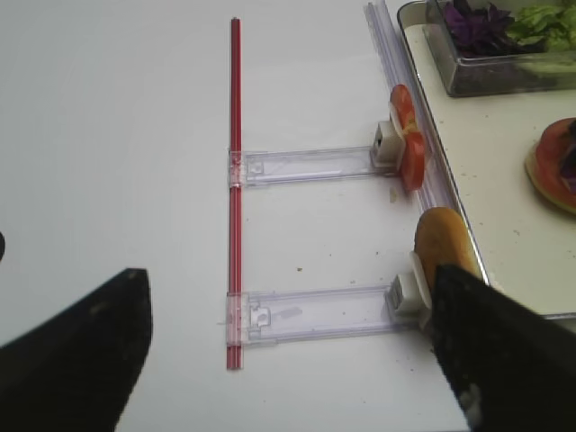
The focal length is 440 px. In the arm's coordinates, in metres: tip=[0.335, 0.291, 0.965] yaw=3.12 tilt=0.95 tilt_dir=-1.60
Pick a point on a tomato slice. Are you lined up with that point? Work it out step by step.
Tomato slice: at (554, 141)
Going straight down, the gripper lands at: (287, 409)
Error right in the image: about 0.228 m
Error up in the image: about 0.201 m
Image right, in the arm's axes = (cos(yaw), sin(yaw)) = (cos(3.12), sin(3.12)) = (-1.000, 0.022)
Image up, in the arm's axes = (-sin(yaw), cos(yaw)) = (-0.022, -1.000)
Move = error right * image right + error up * image up = 0.228 * (-1.000, 0.022) + 0.201 * (-0.022, -1.000) = (-0.232, -0.196) m
New position = tip + move = (0.335, 0.291) + (-0.232, -0.196) = (0.103, 0.095) m
Length of the move = sqrt((-0.232)^2 + (-0.196)^2) = 0.304 m
Lined up (within 0.02 m)? 0.304 >= 0.02, so no
